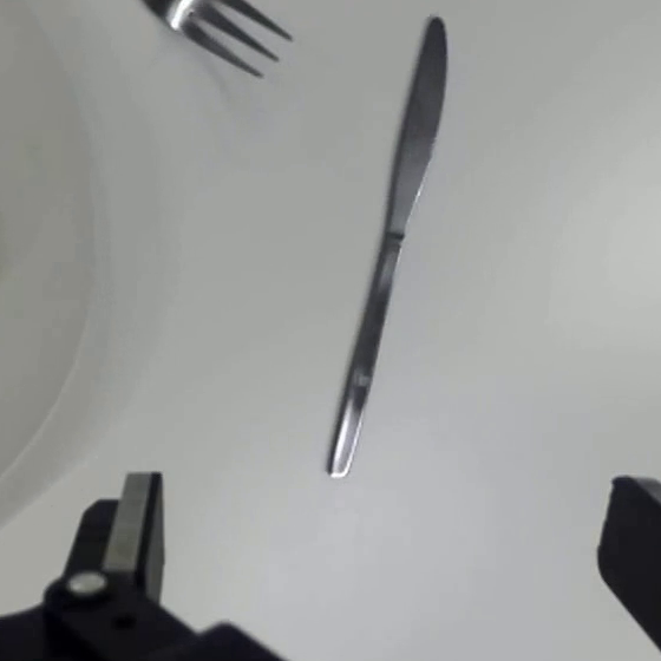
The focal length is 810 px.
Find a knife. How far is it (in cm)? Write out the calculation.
Location: (391, 249)
Edge pixels: (333, 476), (444, 24)
Apparent size = √((444 − 333)² + (476 − 24)²) = 465 px
Actual size ≈ 20.8 cm
Depth = focal length × actual size ÷ apparent size = 810 × 20.8 ÷ 465 = 36.2 cm
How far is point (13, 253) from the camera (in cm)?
29.8
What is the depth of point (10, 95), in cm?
27.9
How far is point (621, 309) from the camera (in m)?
0.423
